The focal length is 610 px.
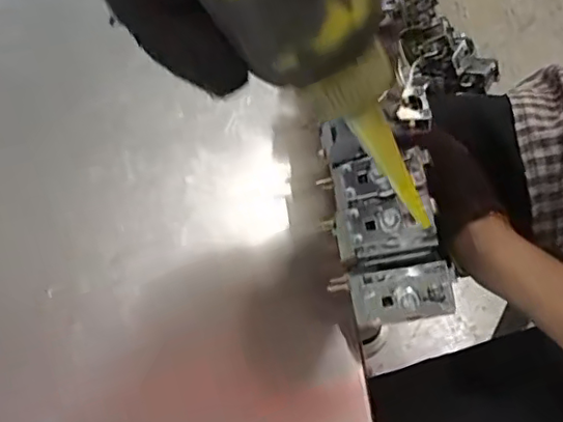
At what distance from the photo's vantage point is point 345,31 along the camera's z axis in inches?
6.28

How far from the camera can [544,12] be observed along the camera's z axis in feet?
4.27

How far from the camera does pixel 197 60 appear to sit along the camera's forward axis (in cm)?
16.7

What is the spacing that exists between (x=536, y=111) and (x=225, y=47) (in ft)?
1.31

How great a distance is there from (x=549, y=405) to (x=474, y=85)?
29.0cm

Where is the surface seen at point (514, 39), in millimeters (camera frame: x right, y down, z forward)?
(531, -390, 1326)

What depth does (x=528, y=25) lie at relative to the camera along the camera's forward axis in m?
1.31

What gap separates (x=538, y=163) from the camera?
0.47 meters

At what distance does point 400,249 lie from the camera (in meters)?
0.28

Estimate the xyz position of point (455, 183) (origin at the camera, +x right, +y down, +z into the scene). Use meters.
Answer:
(0.126, -0.020, 0.429)

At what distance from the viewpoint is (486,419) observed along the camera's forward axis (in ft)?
1.53

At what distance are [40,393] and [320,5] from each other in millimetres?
1011

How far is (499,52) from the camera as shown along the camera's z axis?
1.34 meters

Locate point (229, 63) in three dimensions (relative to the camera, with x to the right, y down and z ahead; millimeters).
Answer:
(-14, -41, 170)

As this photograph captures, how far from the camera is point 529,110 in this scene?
0.49 m
